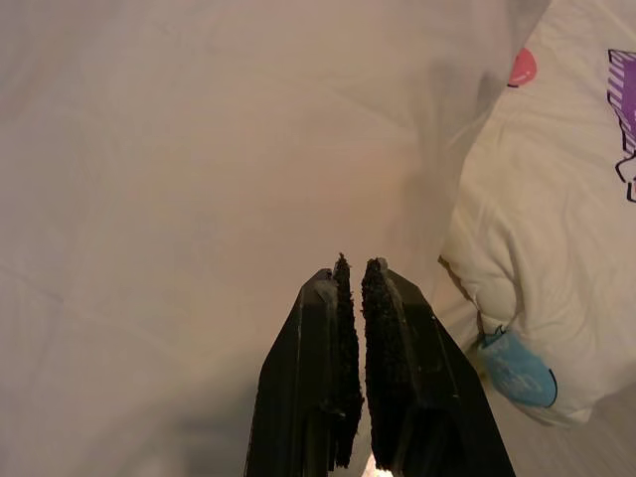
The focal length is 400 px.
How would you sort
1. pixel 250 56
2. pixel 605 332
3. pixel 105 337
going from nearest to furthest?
pixel 105 337 < pixel 250 56 < pixel 605 332

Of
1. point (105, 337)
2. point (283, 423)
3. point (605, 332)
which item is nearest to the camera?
point (283, 423)

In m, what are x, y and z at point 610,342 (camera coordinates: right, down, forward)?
(0.239, 0.089, 0.326)

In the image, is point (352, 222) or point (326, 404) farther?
point (352, 222)

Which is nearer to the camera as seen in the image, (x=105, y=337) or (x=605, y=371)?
(x=105, y=337)

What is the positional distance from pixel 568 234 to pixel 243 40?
0.974ft

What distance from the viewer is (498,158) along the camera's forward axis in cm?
35.7

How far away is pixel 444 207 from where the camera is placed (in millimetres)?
274

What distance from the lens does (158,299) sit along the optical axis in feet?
0.652

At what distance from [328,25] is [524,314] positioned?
0.270 metres

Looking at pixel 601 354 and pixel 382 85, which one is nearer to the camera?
pixel 382 85

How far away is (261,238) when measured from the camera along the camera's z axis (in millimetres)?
209

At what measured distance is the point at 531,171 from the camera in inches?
13.84

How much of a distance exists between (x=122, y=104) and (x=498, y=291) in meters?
0.315

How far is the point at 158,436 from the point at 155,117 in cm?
17.0

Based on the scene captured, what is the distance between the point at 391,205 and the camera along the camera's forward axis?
23.1 centimetres

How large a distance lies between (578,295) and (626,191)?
0.105 m

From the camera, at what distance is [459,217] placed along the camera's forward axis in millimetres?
342

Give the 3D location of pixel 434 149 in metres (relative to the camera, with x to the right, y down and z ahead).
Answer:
(0.075, -0.054, 0.257)

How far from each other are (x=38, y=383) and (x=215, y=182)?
132 mm

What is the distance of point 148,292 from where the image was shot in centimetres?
20.0

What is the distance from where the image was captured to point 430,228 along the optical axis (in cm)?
25.2

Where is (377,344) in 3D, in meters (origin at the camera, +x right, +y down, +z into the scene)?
(0.013, 0.024, 0.088)
